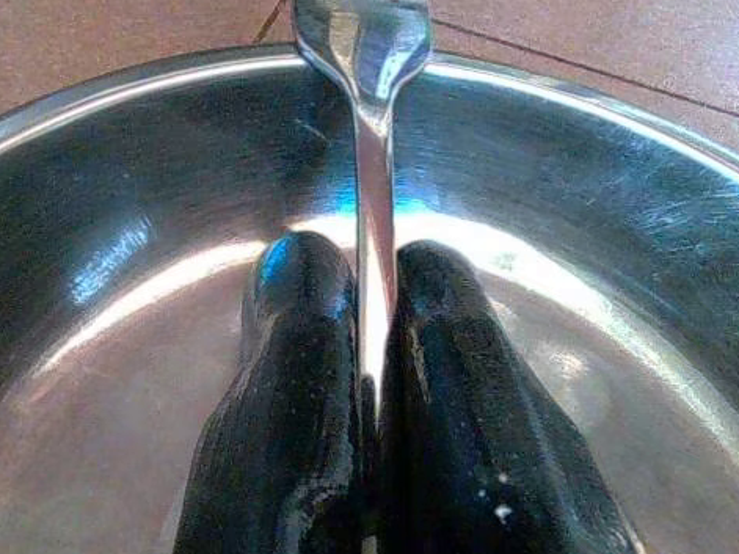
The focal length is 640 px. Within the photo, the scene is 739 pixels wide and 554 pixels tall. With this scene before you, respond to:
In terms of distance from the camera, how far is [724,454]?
117mm

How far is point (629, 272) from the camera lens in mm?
129

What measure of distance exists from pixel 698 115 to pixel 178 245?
0.142 meters

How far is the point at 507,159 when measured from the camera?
12.6cm

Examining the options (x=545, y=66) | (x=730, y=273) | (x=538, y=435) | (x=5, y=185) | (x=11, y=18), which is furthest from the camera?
(x=545, y=66)

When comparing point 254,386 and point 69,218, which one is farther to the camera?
point 69,218

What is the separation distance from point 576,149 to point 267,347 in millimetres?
80

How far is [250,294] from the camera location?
0.106m

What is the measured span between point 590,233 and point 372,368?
0.219 ft

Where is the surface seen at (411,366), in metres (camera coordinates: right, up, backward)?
(0.005, -0.010, -0.075)

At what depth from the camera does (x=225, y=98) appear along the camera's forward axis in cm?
11.3

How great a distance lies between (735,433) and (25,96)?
15.7cm

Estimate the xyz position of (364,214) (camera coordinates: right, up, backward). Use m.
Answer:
(-0.001, 0.010, -0.105)

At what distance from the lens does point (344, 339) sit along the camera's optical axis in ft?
0.246

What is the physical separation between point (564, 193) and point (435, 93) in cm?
3.3

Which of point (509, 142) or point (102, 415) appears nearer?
point (102, 415)

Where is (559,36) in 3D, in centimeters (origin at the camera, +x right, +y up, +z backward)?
(5.4, 6.9, -18.1)

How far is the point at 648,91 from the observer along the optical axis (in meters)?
0.175

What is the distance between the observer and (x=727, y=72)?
187mm

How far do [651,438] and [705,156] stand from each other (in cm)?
5.3

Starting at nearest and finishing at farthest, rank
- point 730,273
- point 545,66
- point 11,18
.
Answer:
1. point 730,273
2. point 11,18
3. point 545,66

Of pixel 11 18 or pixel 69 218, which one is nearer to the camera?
pixel 69 218

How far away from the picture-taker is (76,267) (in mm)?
105
